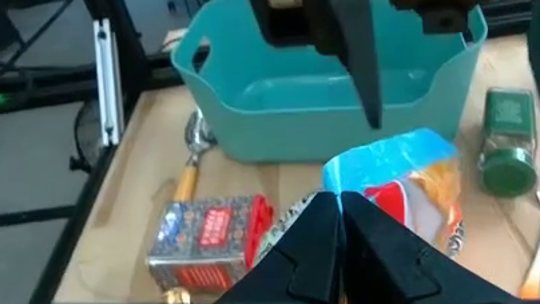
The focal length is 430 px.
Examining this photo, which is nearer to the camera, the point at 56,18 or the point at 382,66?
the point at 382,66

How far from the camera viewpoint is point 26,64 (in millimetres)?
2849

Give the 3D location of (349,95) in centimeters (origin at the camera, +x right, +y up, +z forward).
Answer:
(9.4, 6.6, 50.6)

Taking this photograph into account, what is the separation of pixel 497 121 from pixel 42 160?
2117 mm

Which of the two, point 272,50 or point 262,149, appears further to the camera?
point 272,50

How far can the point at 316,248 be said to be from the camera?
7.5 centimetres

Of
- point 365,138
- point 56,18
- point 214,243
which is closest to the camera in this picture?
point 214,243

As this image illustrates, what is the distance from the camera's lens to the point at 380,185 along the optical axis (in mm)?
124

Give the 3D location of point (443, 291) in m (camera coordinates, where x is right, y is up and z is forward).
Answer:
(0.025, -0.020, 0.061)

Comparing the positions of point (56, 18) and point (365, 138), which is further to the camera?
point (56, 18)

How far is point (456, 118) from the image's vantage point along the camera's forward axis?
379mm

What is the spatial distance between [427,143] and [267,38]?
0.368 feet

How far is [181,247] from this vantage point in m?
0.326

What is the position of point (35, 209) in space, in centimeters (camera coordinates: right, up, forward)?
(-93.3, -22.9, 182.1)

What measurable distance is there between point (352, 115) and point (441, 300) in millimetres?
319

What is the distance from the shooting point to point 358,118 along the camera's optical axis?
370 millimetres

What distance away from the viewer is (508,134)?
0.351 meters

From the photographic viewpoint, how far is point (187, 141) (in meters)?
0.490

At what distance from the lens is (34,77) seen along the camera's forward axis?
0.648 metres

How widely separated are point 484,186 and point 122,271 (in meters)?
0.316

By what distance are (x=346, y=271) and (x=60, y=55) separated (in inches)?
124.05

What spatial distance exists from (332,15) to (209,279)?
218 mm

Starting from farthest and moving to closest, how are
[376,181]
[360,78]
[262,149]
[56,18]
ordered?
[56,18]
[262,149]
[360,78]
[376,181]
